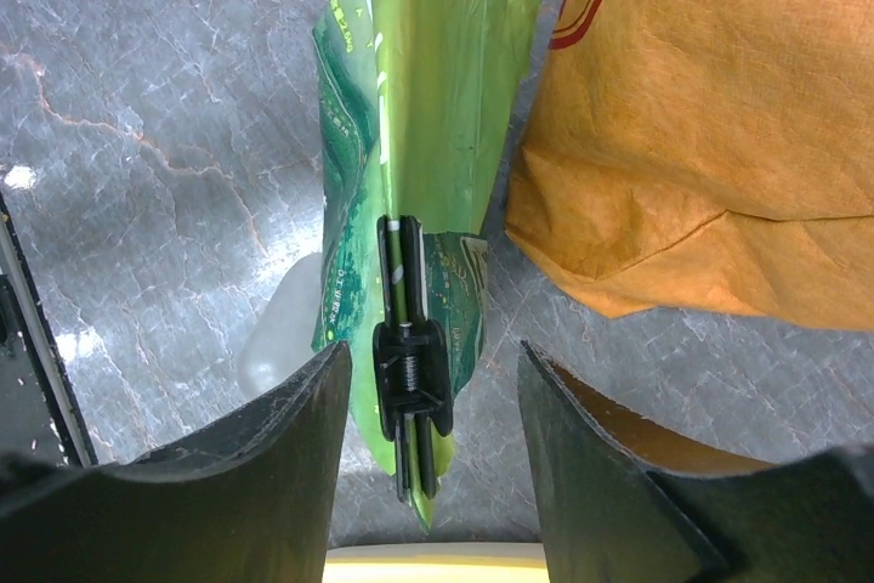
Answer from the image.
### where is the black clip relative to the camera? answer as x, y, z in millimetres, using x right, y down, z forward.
(-9, 20, 168)

